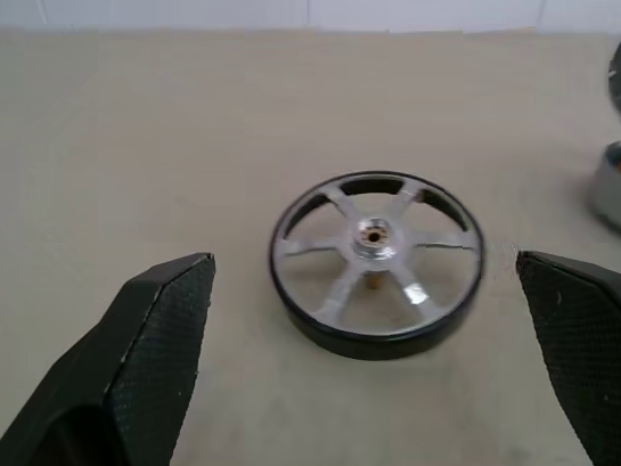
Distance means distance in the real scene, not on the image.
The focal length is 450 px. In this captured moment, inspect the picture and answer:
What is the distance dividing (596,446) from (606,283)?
2.7cm

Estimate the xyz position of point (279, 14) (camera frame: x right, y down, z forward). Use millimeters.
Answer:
(-40, -286, 577)

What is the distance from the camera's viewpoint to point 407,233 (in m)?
0.18

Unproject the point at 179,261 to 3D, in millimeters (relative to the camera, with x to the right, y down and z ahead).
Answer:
(-27, 6, 92)

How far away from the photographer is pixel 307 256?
21.3 centimetres

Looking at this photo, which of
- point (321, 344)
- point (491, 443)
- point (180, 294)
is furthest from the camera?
point (321, 344)

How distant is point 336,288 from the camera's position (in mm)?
173

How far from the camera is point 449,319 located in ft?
0.53

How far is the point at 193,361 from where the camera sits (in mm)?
89

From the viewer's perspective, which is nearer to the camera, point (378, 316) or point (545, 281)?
point (545, 281)

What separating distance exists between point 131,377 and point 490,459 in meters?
0.12

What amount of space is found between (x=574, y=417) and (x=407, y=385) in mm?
83

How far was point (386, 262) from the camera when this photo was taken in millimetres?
174

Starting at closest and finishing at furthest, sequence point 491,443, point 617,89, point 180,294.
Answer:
point 180,294 → point 491,443 → point 617,89

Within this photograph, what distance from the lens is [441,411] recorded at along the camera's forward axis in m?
0.15

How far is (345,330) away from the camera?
0.531 feet

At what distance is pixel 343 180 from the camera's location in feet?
0.68

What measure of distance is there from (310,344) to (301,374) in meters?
0.01

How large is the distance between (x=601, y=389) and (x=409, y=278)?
0.10m

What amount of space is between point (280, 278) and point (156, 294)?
4.24 inches

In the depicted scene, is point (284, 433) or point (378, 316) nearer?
point (284, 433)

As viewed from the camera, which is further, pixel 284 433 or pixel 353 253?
pixel 353 253

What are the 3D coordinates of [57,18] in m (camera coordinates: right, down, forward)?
(-0.340, -0.289, 0.594)
